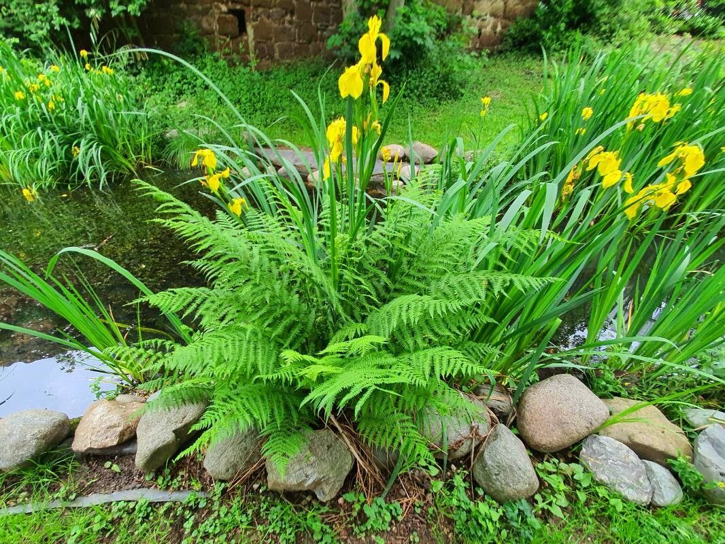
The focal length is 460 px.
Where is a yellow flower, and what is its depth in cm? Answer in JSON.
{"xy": [371, 41], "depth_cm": 90.9}
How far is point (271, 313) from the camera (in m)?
1.37
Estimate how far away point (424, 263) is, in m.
1.44
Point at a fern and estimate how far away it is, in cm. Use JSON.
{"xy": [328, 324], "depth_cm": 142.0}
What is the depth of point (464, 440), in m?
1.47
